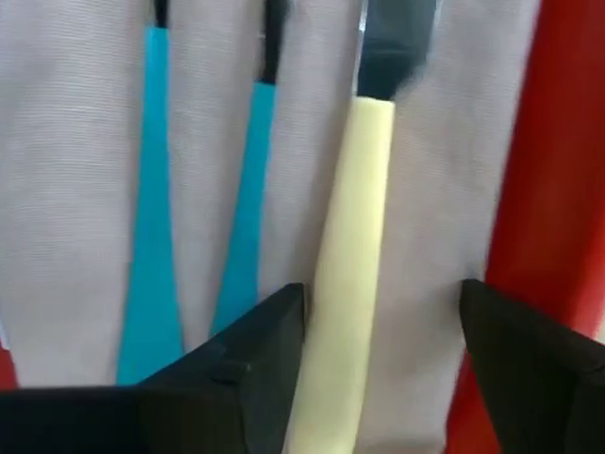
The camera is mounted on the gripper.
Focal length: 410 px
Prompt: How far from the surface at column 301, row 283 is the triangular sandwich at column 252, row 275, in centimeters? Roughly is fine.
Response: I can't tell, because I don't see any triangular sandwich.

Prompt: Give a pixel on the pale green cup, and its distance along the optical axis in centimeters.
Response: I can't tell, because I don't see any pale green cup.

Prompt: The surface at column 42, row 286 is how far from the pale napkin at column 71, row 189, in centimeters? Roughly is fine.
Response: 3 cm

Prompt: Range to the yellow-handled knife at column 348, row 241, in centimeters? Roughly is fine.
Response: 10 cm

